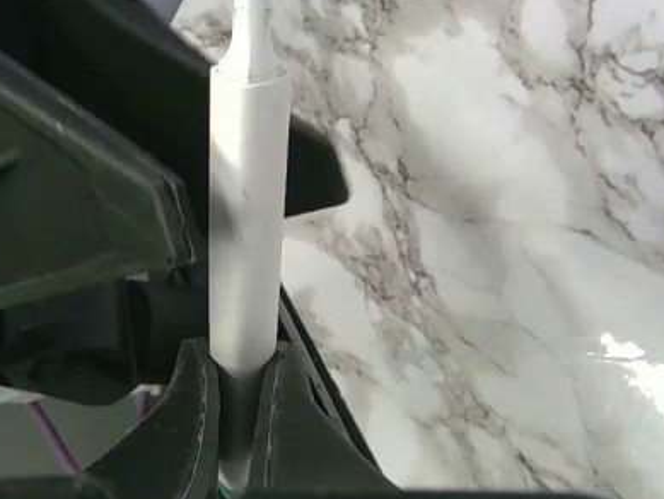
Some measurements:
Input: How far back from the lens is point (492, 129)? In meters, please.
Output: around 0.305 meters
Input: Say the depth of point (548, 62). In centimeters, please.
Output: around 29.0 centimeters
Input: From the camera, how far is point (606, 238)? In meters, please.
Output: around 0.263 meters
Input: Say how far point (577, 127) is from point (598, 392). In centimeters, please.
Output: around 10.4 centimeters
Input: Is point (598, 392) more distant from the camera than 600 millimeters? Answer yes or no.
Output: no
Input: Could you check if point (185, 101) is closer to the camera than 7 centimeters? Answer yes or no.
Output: no
